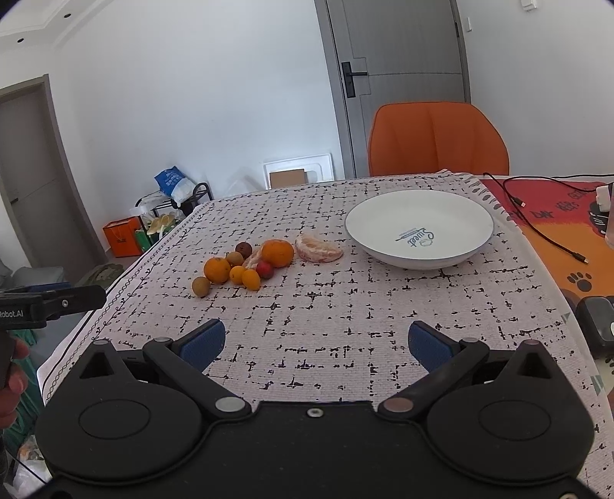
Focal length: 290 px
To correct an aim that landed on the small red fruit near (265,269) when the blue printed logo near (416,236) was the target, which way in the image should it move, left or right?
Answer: Right
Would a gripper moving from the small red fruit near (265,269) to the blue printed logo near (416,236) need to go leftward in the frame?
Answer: No
